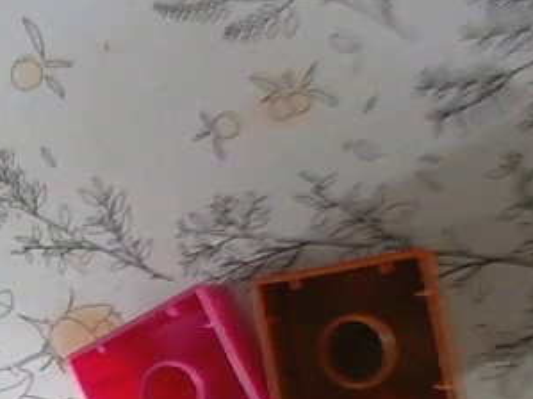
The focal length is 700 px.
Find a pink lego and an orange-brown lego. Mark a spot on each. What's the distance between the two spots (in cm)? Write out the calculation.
Pink lego: at (172, 382), depth ≈ 13.3 cm
Orange-brown lego: at (355, 332), depth ≈ 12.6 cm
Gap in the image plane ≈ 3.5 cm
Depth gap = 13.3 − 12.6 = 0.7 cm
Total distance = √(gap in the image plane² + depth gap²) = √(3.5² + 0.7²) = 3.6 cm
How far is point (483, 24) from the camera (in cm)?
14.0
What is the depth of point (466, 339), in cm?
13.8
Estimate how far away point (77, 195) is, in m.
0.162
